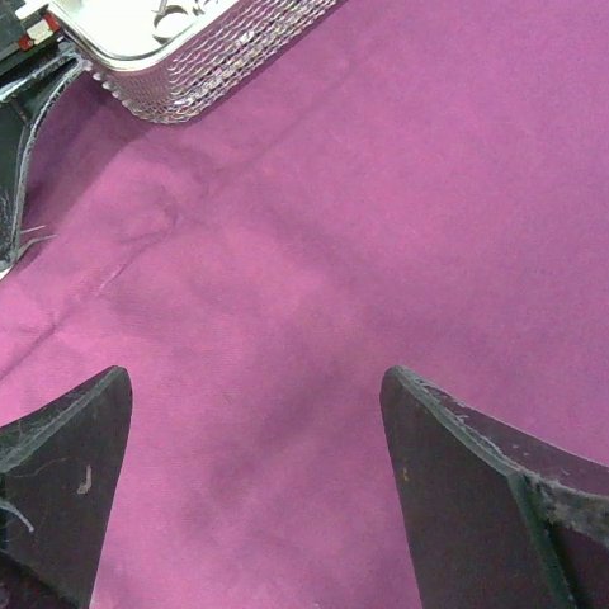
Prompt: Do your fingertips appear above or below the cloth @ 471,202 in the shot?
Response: below

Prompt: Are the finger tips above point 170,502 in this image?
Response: yes

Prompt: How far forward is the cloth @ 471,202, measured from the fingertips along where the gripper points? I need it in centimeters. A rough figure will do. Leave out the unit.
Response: 15

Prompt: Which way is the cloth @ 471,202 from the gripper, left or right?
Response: right

